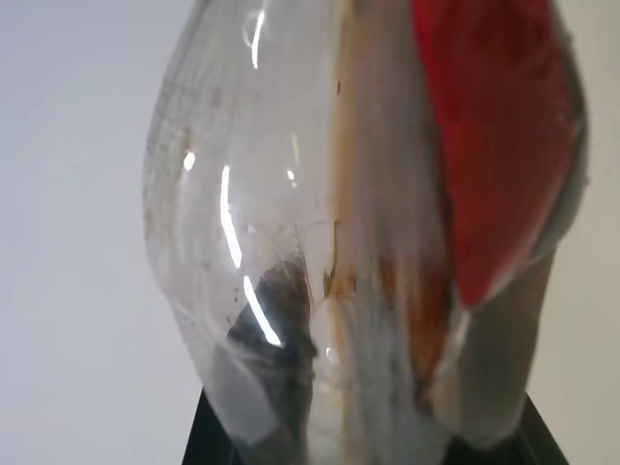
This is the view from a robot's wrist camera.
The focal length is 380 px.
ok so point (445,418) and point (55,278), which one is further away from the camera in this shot point (55,278)
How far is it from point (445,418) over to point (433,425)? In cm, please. approximately 0.3 cm
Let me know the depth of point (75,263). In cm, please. approximately 32.4 cm
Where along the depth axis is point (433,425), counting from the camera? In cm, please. approximately 6.2 cm
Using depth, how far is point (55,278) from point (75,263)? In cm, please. approximately 2.1 cm
